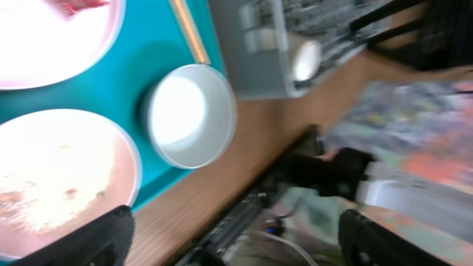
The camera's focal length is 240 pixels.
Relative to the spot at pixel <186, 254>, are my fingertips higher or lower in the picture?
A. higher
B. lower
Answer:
A.
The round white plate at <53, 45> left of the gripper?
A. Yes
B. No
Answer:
A.
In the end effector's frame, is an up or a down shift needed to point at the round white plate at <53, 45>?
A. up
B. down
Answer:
A.
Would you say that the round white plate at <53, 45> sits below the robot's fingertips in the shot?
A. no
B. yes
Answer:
A.
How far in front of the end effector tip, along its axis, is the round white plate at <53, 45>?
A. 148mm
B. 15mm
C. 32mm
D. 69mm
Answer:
A.
